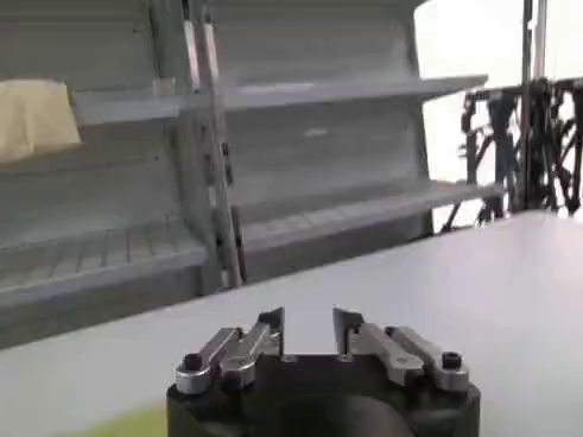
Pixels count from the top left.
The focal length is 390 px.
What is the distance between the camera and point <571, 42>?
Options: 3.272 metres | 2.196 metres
2.196 metres
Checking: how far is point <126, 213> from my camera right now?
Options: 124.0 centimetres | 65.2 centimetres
124.0 centimetres
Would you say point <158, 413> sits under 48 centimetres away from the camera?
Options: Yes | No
Yes
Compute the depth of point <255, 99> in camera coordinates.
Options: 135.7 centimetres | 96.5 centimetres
96.5 centimetres
